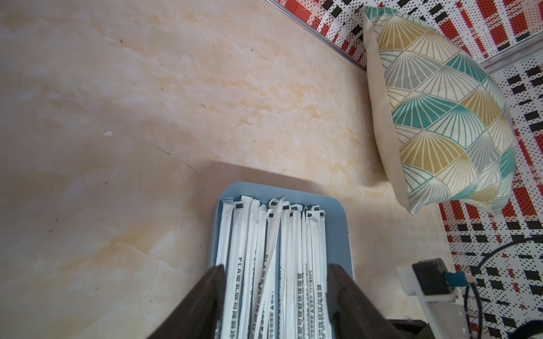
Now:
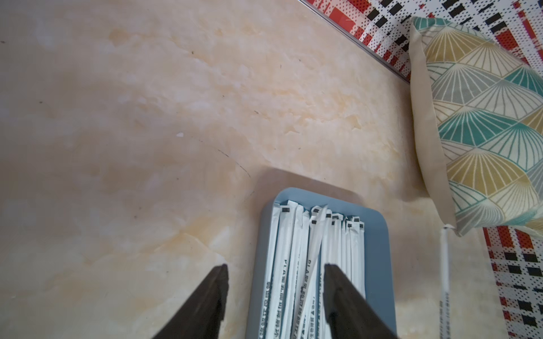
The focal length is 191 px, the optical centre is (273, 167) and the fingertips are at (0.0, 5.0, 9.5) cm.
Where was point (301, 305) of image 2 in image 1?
[259, 301]
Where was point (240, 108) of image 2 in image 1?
[183, 101]
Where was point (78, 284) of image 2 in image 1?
out of view
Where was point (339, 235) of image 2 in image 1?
[298, 226]
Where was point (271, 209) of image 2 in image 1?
[221, 207]
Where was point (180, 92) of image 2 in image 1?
[106, 85]
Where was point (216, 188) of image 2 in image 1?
[156, 189]
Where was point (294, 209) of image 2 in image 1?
[249, 204]
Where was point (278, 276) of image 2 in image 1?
[233, 276]
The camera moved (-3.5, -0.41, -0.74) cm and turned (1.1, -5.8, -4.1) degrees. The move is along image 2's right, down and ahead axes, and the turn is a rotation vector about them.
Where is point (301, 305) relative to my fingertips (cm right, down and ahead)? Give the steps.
Same point in image 1: (259, 301)
Lens distortion: small
Corrected for the turn = (259, 301) rotated by (-1.1, 5.8, 4.1) degrees = (269, 305)
Shift in x = 269 - 301 = -32 px
Pixels from centre = 269 - 273 = -4 px
Depth = (focal length * move right - pixels from centre * move ahead) / shift = (191 * (-3.5) - (-4) * (-0.74)) / (-32) = (-668.5 - 2.96) / (-32) = -671.46 / (-32) = 21.0 cm
Right of the camera: about 3.2 cm
Down from the camera: about 14.2 cm
Offset = (right, down, depth) - fingertips = (3.2, 14.2, 21.0) - (0.0, 5.0, 9.5) = (3.2, 9.2, 11.5) cm
If I closed now, would that point be between the fingertips? no
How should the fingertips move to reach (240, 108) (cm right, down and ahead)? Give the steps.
Same point in image 1: (183, 101)
Lens distortion: small
Corrected for the turn = (183, 101) rotated by (-1.1, 5.8, 4.1) degrees = (211, 102)
Shift in x = 211 - 240 = -29 px
Pixels from centre = 211 - 273 = -62 px
Depth = (focal length * move right - pixels from centre * move ahead) / shift = (191 * (-3.5) - (-62) * (-0.74)) / (-29) = (-668.5 - 45.88) / (-29) = -714.38 / (-29) = 24.6 cm
Right of the camera: about -4.2 cm
Down from the camera: about -7.2 cm
Offset = (right, down, depth) - fingertips = (-4.2, -7.2, 24.6) - (0.0, 5.0, 9.5) = (-4.2, -12.2, 15.1) cm
If I closed now, would that point be between the fingertips? no
